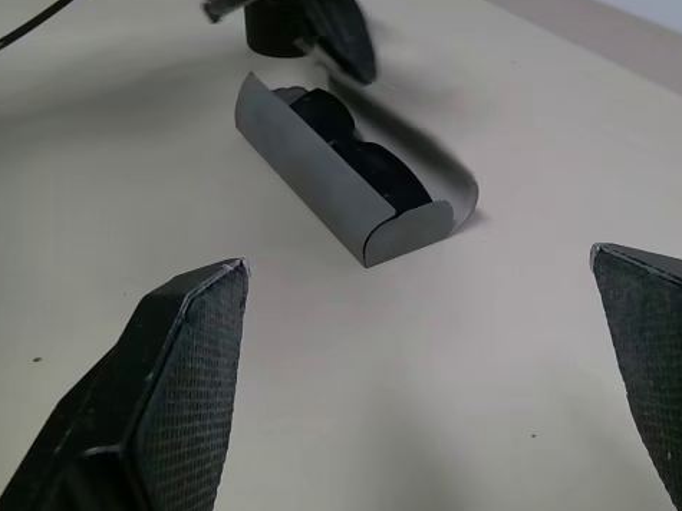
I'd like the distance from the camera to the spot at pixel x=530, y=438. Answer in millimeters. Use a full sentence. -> The spot at pixel x=530, y=438 is at a depth of 196 mm.
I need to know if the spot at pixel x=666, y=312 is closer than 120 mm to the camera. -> yes
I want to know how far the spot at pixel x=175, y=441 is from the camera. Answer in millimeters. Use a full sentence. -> The spot at pixel x=175, y=441 appears at a camera distance of 68 mm.
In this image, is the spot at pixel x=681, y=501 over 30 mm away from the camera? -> yes
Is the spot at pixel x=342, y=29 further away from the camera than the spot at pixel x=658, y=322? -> yes
